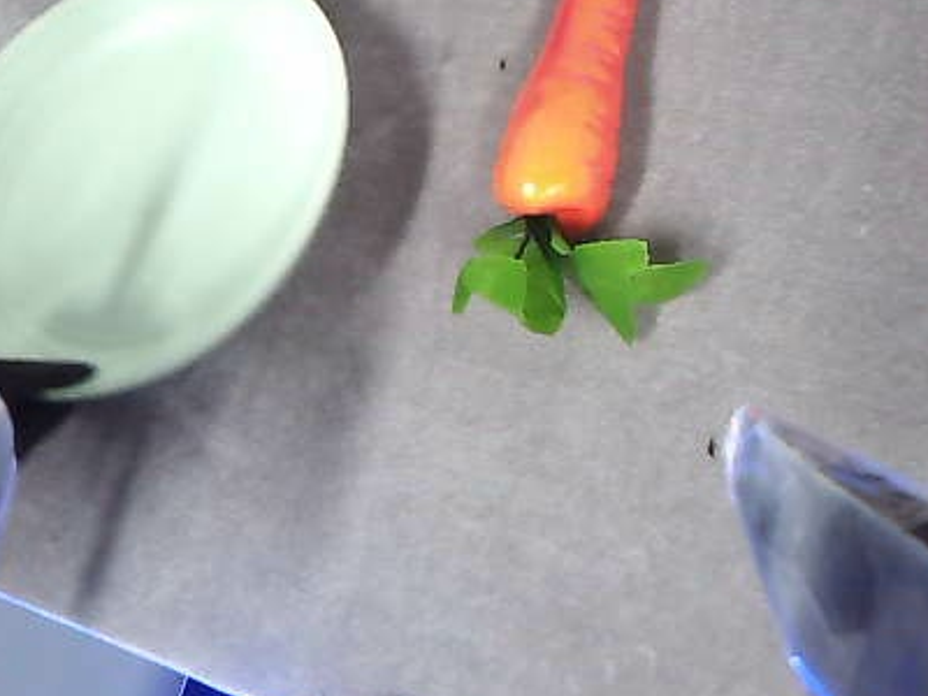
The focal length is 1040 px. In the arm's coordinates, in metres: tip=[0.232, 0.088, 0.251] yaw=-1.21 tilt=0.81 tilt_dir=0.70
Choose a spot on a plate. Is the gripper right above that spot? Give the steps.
Plate: pixel (140, 156)
Going straight down, the gripper lands at: (607, 572)
Gap right in the image ≈ -0.183 m
Gap up in the image ≈ 0.170 m
Image right, in the arm's axes = (cos(yaw), sin(yaw)) = (cos(-1.21), sin(-1.21)) = (0.353, -0.936)
Image up, in the arm's axes = (-sin(yaw), cos(yaw)) = (0.936, 0.353)
Move = gap right × image right + gap up × image up = -0.183 × (0.353, -0.936) + 0.170 × (0.936, 0.353) = (0.095, 0.231) m
Target = tip + move = (0.232, 0.088) + (0.095, 0.231) = (0.327, 0.319) m
Length of the move = √(0.095² + 0.231²) = 0.250 m
Lined up (within 0.02 m)? 0.250 ≥ 0.02, so no
